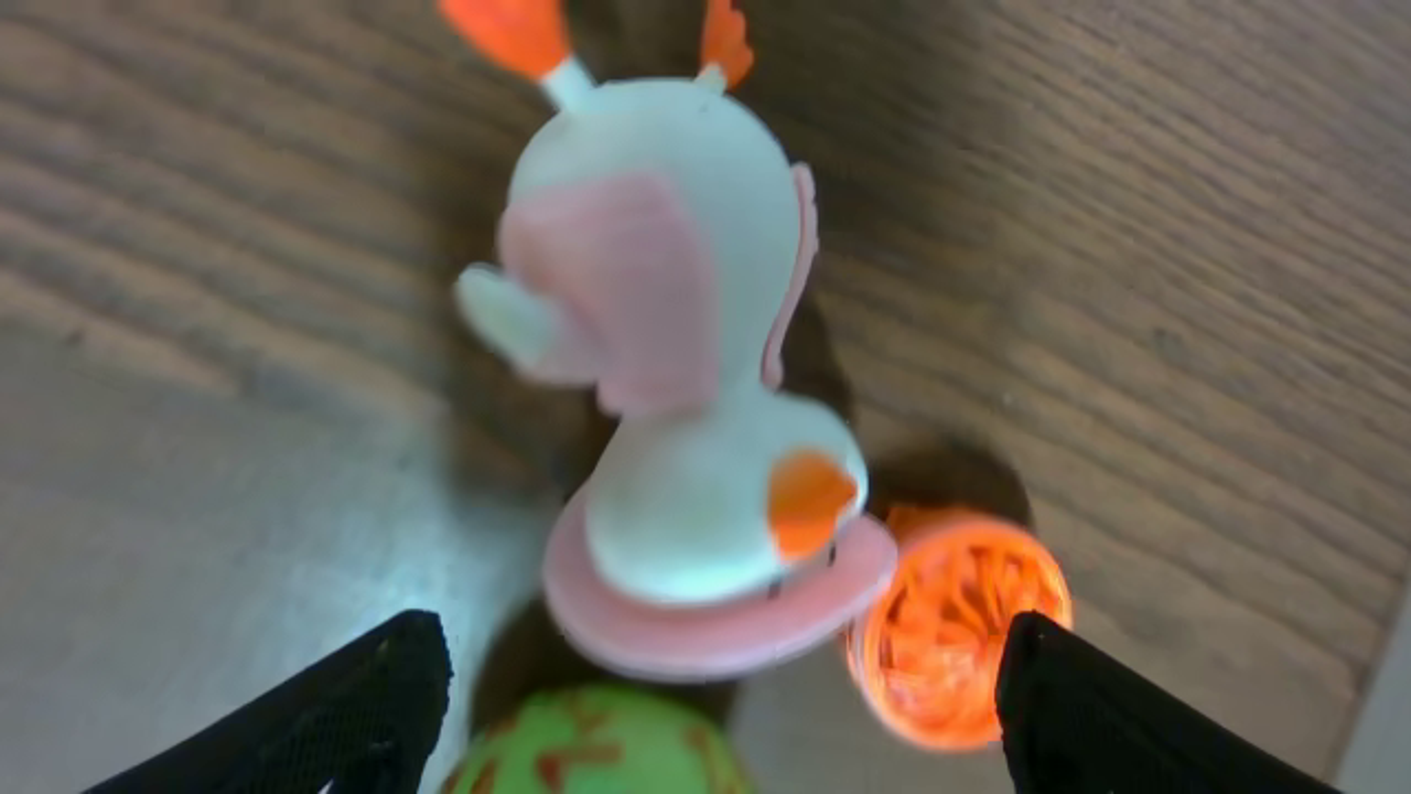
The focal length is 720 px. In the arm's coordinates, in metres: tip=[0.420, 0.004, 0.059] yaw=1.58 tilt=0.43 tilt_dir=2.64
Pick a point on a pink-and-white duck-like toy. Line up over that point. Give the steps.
Pink-and-white duck-like toy: at (660, 442)
Going straight down, the gripper lands at: (673, 590)
Gap right in the picture ≈ -0.002 m
Gap up in the picture ≈ 0.024 m
Picture right, in the arm's axes = (cos(yaw), sin(yaw)) = (cos(1.58), sin(1.58)) = (-0.009, 1.000)
Picture up, in the arm's axes = (-sin(yaw), cos(yaw)) = (-1.000, -0.009)
Move = gap right × picture right + gap up × picture up = -0.002 × (-0.009, 1.000) + 0.024 × (-1.000, -0.009) = (-0.024, -0.002) m
Goal = tip + move = (0.420, 0.004) + (-0.024, -0.002) = (0.396, 0.002) m
Distance to move = √((-0.024)² + (-0.002)²) = 0.024 m
Already lined up (within 0.02 m)? 0.024 ≥ 0.02, so no
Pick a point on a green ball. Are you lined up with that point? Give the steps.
Green ball: at (587, 746)
Going straight down, the gripper lands at: (673, 590)
Gap right in the picture ≈ -0.014 m
Gap up in the picture ≈ -0.035 m
Picture right, in the arm's axes = (cos(yaw), sin(yaw)) = (cos(1.58), sin(1.58)) = (-0.009, 1.000)
Picture up, in the arm's axes = (-sin(yaw), cos(yaw)) = (-1.000, -0.009)
Move = gap right × picture right + gap up × picture up = -0.014 × (-0.009, 1.000) + (-0.035) × (-1.000, -0.009) = (0.035, -0.014) m
Goal = tip + move = (0.420, 0.004) + (0.035, -0.014) = (0.455, -0.010) m
Distance to move = √(0.035² + (-0.014)²) = 0.038 m
Lined up (within 0.02 m)? 0.038 ≥ 0.02, so no
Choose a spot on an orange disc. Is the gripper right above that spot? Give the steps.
Orange disc: at (957, 629)
Going straight down, the gripper lands at: (673, 590)
Gap right in the picture ≈ 0.064 m
Gap up in the picture ≈ -0.021 m
Picture right, in the arm's axes = (cos(yaw), sin(yaw)) = (cos(1.58), sin(1.58)) = (-0.009, 1.000)
Picture up, in the arm's axes = (-sin(yaw), cos(yaw)) = (-1.000, -0.009)
Move = gap right × picture right + gap up × picture up = 0.064 × (-0.009, 1.000) + (-0.021) × (-1.000, -0.009) = (0.020, 0.064) m
Goal = tip + move = (0.420, 0.004) + (0.020, 0.064) = (0.440, 0.068) m
Distance to move = √(0.020² + 0.064²) = 0.067 m
Lined up (within 0.02 m)? 0.067 ≥ 0.02, so no
